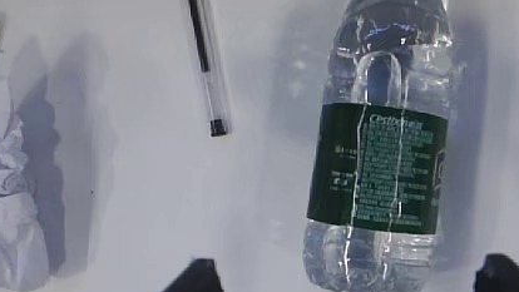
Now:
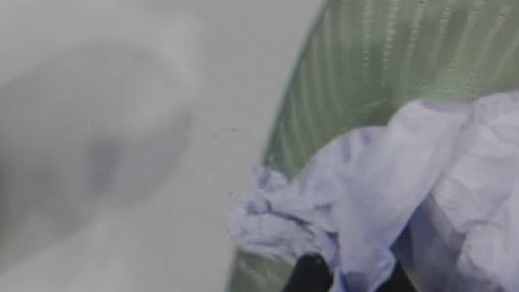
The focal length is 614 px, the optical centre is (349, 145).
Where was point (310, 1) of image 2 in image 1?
out of view
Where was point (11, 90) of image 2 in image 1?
out of view
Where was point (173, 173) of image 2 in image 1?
out of view
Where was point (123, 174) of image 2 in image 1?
out of view
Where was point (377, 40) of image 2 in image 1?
out of view
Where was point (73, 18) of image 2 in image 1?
out of view
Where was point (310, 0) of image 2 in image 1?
out of view
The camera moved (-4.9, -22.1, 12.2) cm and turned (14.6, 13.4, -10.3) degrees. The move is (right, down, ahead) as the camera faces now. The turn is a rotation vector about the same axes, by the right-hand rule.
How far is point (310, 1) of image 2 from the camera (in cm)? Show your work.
In image 1: out of view, so can't triangulate
Depth: about 30.8 cm
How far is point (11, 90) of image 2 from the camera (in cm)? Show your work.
In image 1: out of view, so can't triangulate
Depth: about 28.6 cm
